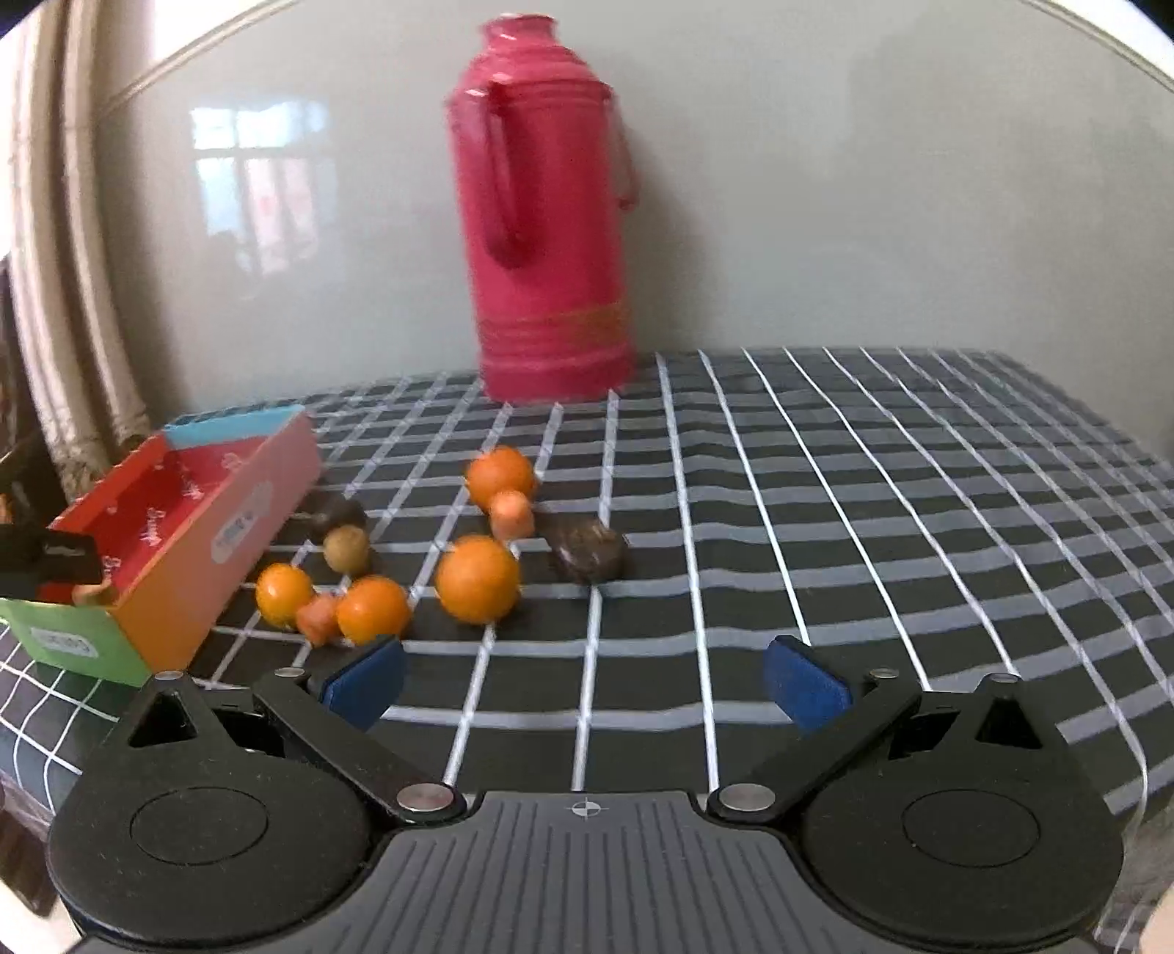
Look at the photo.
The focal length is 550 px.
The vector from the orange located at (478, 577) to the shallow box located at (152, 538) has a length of 32 cm.
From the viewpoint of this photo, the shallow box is 34 cm away.
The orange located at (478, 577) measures 4 cm across.
